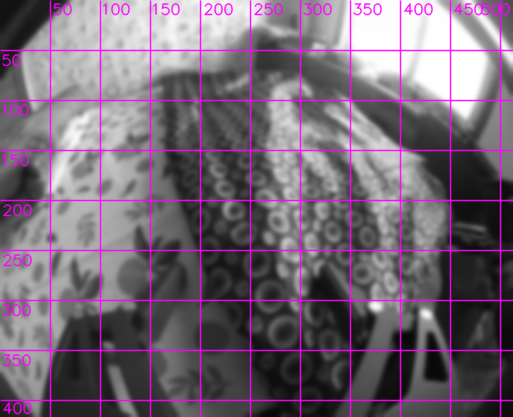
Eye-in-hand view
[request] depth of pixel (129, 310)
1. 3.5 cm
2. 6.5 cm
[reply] 2
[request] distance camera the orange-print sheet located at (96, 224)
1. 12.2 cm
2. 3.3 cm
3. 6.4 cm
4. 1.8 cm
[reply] 1
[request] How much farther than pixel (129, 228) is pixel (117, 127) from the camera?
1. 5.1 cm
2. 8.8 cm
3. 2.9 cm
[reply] 2
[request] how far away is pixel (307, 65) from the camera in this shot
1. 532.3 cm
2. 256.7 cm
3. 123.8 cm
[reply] 3
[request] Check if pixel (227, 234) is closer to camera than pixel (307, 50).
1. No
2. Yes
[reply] 2
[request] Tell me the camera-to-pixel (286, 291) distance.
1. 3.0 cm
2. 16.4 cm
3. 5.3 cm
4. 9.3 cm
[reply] 4
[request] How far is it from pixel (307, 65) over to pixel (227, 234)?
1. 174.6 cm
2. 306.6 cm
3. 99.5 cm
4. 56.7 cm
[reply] 1
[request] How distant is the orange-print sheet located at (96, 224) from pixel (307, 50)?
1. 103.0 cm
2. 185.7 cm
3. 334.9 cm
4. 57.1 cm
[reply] 2
